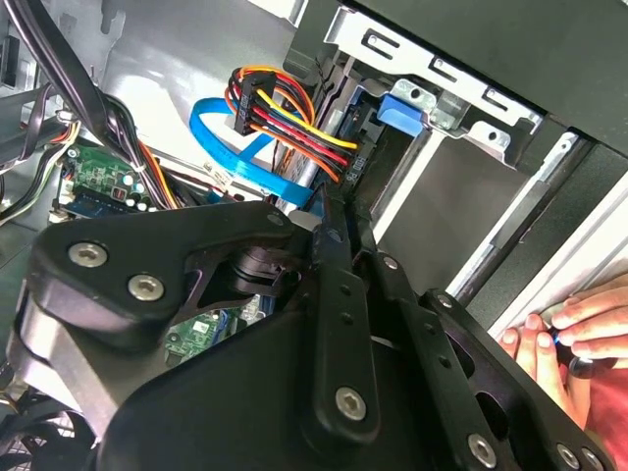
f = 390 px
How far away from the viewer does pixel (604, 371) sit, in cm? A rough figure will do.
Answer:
37 cm
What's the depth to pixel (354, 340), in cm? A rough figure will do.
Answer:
8 cm
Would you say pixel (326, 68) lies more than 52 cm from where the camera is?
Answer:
nope
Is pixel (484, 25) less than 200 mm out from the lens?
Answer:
yep
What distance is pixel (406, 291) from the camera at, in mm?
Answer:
117 mm
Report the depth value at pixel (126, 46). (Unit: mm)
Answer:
272 mm
